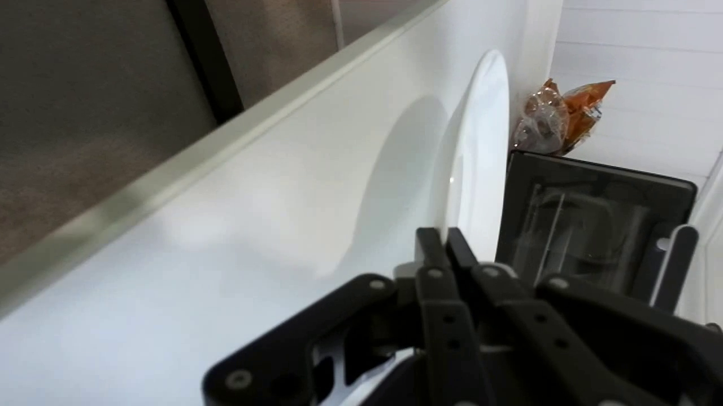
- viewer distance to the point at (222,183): 13.4 cm.
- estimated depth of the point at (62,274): 9.9 cm.
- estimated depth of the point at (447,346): 8.7 cm.
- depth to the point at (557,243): 46.0 cm.
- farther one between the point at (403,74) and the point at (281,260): The point at (403,74).
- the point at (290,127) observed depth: 15.7 cm.
